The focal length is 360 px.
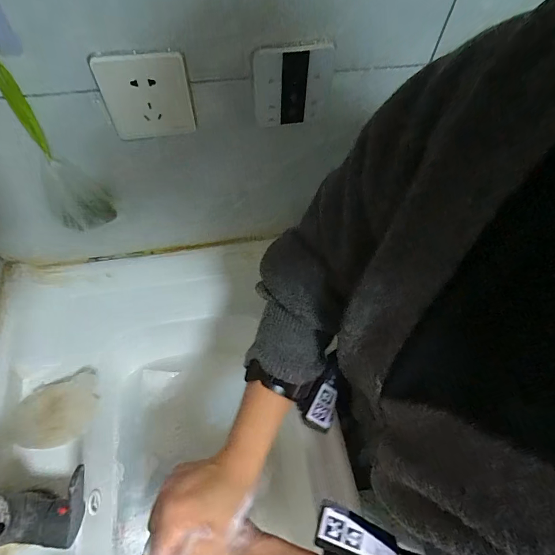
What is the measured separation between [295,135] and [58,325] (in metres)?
0.469

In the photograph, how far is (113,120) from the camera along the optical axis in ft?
1.314

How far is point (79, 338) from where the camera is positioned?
57.6 cm

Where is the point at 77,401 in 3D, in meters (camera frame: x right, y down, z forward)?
(-0.284, 0.176, 0.515)

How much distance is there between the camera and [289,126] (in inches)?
17.57

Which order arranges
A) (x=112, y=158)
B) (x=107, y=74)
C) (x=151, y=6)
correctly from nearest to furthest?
(x=151, y=6) → (x=107, y=74) → (x=112, y=158)

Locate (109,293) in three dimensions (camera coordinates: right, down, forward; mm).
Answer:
(-287, 27, 618)

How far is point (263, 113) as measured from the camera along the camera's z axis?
16.75 inches

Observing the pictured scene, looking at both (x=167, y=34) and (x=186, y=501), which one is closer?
(x=186, y=501)

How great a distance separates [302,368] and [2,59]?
40.1 cm

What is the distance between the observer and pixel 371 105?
1.476 feet

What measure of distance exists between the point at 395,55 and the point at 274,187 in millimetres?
236

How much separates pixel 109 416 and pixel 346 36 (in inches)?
24.00

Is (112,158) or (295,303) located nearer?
(295,303)

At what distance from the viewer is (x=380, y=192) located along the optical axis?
0.258 meters

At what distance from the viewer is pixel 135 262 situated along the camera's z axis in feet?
2.080

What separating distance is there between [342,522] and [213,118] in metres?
0.430

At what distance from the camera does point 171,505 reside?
30.7 centimetres

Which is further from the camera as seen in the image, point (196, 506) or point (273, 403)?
point (273, 403)

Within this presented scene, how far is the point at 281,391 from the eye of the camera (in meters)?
0.364

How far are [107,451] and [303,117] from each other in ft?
1.799

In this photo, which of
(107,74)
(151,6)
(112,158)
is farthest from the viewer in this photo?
(112,158)

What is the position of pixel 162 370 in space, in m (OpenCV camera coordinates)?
(-0.201, 0.162, 0.634)
